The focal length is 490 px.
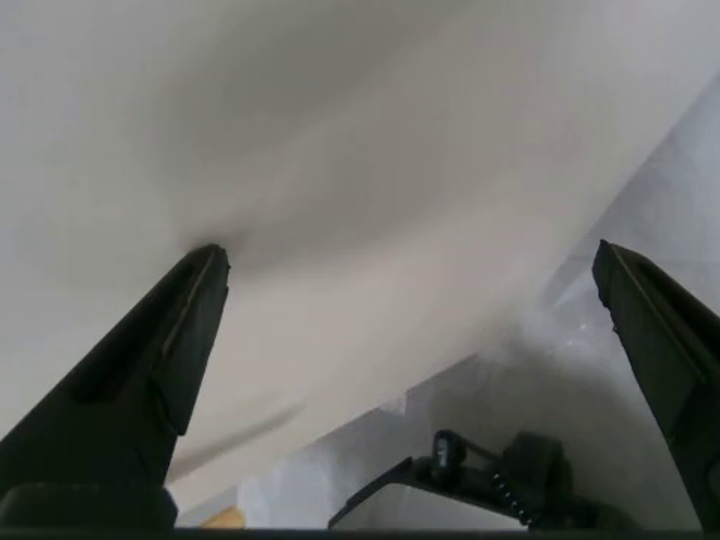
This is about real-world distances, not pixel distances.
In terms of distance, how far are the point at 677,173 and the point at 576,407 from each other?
1.091 ft

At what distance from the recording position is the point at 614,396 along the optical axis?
637mm

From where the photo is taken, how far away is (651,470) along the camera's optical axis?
61.8 cm

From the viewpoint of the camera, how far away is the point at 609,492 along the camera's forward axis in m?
0.639

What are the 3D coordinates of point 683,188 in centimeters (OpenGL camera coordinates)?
(39.5, 10.0, -58.0)

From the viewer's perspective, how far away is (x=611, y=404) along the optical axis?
2.100 feet

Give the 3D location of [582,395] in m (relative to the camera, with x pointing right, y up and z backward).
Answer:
(0.306, -0.172, -0.660)

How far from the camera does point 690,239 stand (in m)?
0.581

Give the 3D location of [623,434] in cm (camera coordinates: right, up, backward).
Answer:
(35.0, -21.9, -63.5)

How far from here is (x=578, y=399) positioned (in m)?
0.664

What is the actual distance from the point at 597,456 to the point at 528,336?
0.185m

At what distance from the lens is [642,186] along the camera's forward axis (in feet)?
1.984

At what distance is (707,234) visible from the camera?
1.872 feet

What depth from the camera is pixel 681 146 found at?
0.577m
